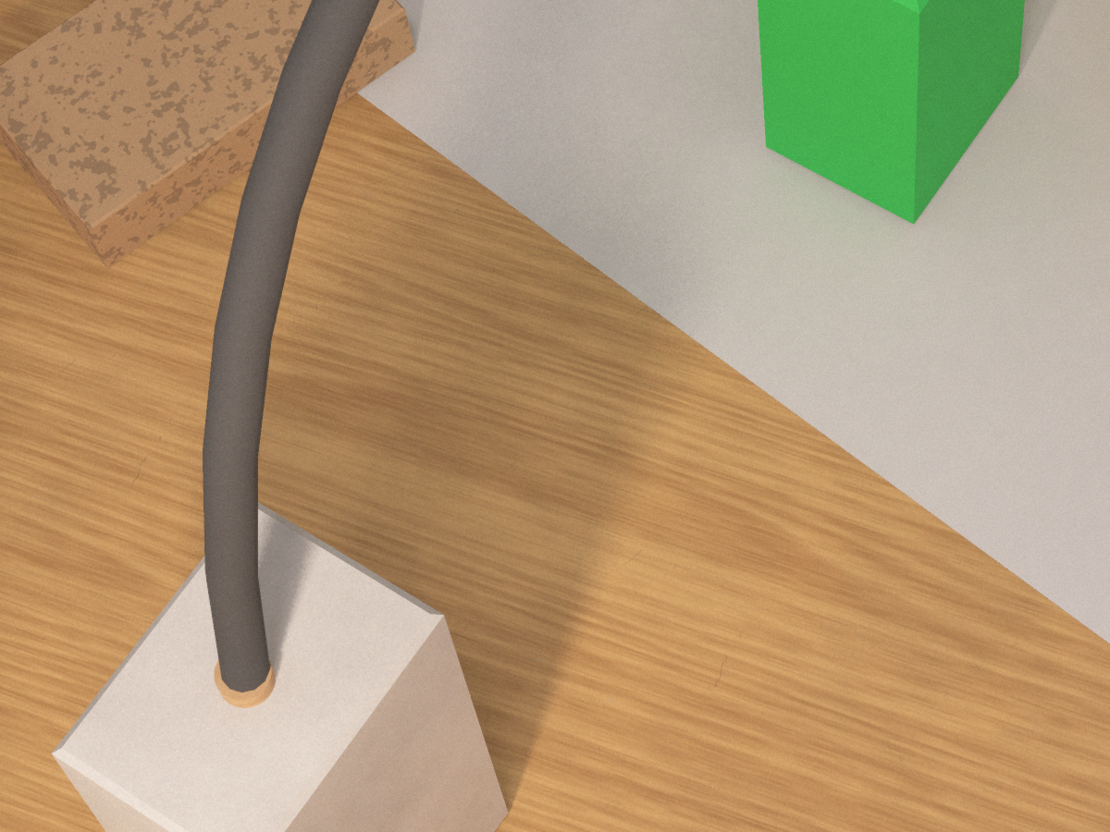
Operator: From where this photo was taken, how far away is pixel (x=119, y=616) (centimetres)? Tell me briefly.
Robot: The camera is 84 centimetres from pixel (x=119, y=616).
Operator: From where this photo was taken, how far away is pixel (x=947, y=42) (centimetres)? Tell me briefly.
Robot: The camera is 81 centimetres from pixel (x=947, y=42).
Operator: From where this photo was taken, how far away is pixel (x=190, y=116) (centimetres)? Tell me briefly.
Robot: The camera is 88 centimetres from pixel (x=190, y=116).
